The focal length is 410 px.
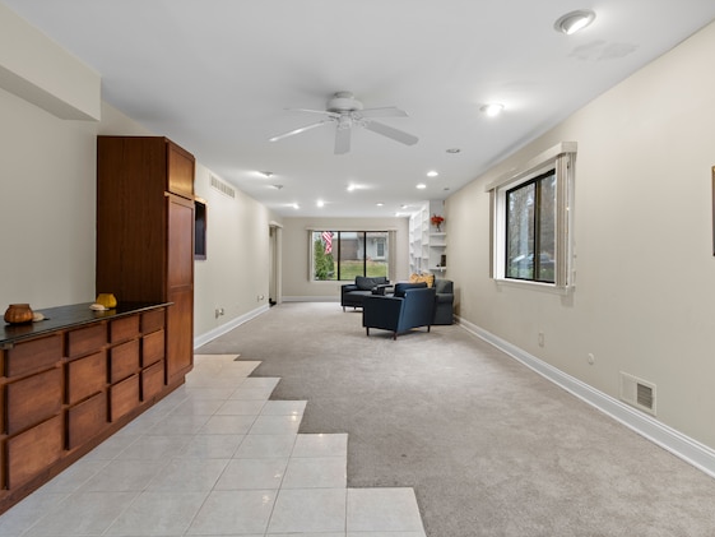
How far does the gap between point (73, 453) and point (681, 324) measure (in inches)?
145

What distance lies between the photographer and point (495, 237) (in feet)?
18.7

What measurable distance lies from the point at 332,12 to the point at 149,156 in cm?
201

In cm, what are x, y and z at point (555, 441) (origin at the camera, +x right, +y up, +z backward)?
(128, -113, -267)

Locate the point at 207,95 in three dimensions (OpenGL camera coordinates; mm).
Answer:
(-1215, 1403, -3376)

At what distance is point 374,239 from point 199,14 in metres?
10.1

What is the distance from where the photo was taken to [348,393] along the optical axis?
3.67 metres

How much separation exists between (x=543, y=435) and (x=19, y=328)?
3.15 m

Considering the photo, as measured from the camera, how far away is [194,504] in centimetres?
200

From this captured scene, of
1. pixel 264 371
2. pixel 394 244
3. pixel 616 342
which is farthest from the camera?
pixel 394 244

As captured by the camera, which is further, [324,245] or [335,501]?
[324,245]

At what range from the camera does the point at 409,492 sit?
208cm

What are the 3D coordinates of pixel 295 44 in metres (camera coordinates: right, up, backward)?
(-0.38, 1.39, -2.57)

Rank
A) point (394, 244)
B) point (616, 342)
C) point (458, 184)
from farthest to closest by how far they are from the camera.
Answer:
point (394, 244)
point (458, 184)
point (616, 342)

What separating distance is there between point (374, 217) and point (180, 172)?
856 cm

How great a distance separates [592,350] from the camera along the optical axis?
3400 millimetres

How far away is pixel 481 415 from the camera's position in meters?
3.14

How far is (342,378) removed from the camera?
4152 mm

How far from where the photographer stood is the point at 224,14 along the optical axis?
7.49ft

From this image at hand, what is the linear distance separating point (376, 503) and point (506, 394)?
2.03m

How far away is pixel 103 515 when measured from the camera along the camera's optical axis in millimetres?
1925

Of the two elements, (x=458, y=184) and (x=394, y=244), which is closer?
(x=458, y=184)
